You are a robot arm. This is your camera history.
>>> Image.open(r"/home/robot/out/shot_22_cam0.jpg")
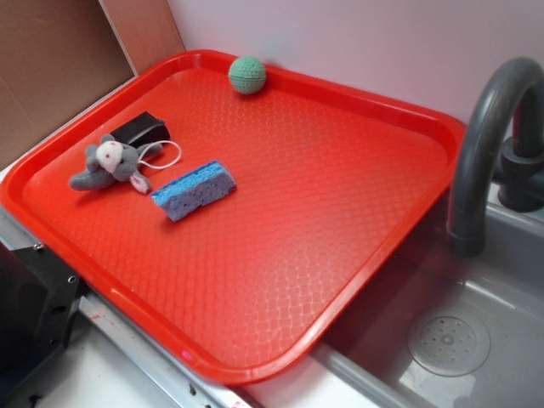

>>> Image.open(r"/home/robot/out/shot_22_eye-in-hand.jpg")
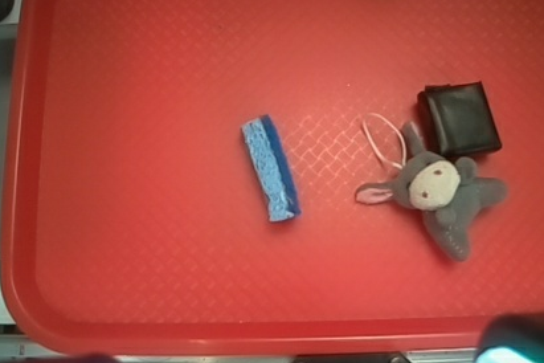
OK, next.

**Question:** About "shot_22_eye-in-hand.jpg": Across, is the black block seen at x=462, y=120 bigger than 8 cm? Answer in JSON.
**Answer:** {"estimate": false}

